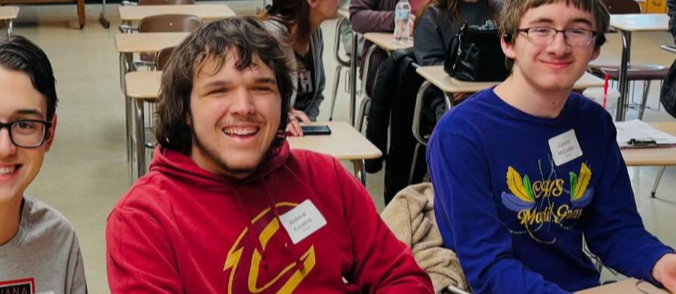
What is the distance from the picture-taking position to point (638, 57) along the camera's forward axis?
324 inches

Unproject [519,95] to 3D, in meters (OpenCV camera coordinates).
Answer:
(0.40, -0.11, 2.26)

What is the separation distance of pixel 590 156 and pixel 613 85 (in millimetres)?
3570

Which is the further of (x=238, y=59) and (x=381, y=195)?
(x=381, y=195)

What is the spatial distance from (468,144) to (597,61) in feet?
12.5

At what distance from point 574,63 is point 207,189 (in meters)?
0.89

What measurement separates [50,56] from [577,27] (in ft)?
22.0

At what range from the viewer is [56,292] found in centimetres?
163

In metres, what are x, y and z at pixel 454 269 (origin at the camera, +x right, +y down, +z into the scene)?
(0.25, 0.26, 2.17)

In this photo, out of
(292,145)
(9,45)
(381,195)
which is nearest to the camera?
(9,45)

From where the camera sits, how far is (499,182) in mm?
2192

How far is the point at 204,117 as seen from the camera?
5.82ft

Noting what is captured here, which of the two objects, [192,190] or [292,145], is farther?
[292,145]

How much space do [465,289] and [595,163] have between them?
421 mm

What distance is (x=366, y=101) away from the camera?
16.9 ft

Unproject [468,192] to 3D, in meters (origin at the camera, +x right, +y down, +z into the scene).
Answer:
(0.28, 0.10, 2.15)

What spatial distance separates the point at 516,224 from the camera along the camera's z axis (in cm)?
220

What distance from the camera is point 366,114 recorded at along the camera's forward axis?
522cm

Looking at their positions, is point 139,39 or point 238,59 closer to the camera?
point 238,59

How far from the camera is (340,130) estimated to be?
3.58 meters

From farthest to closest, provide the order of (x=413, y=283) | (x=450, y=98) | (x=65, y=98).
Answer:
1. (x=65, y=98)
2. (x=450, y=98)
3. (x=413, y=283)

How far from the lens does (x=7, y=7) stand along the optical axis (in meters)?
6.65

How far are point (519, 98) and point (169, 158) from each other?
2.74 ft
